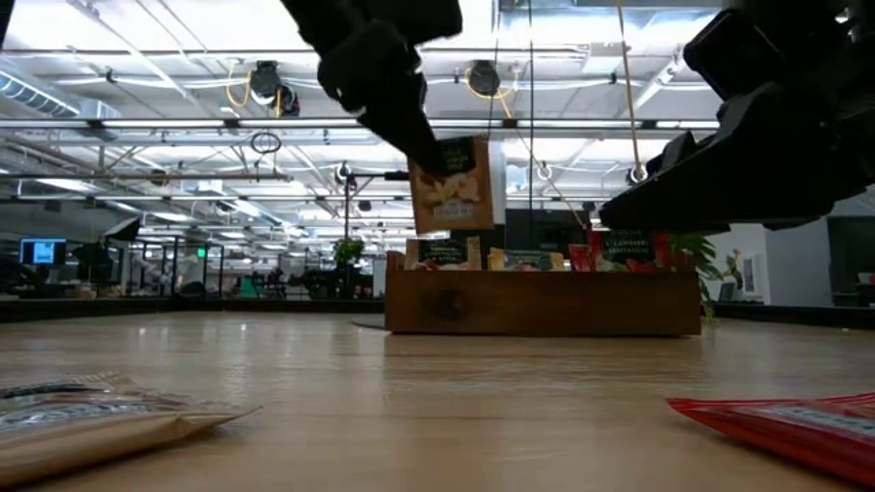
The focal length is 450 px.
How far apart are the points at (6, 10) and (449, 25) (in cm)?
39.6
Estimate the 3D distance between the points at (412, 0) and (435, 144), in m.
0.10
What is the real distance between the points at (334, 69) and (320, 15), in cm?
8.8
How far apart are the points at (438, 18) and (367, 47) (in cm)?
9.8
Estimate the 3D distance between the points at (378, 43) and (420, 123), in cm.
8.8
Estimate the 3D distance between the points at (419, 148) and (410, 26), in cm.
8.7
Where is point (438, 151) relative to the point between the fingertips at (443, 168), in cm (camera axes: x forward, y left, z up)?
-1.0, 0.4, 1.2
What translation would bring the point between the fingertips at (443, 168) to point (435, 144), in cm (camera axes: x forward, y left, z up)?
-1.2, 0.6, 1.7
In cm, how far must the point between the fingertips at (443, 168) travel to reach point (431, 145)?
2.2
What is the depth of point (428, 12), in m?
0.31
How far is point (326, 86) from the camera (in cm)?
25.9
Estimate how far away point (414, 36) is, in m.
0.35
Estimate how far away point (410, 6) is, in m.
0.31
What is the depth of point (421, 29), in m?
0.34
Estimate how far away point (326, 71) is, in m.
0.26
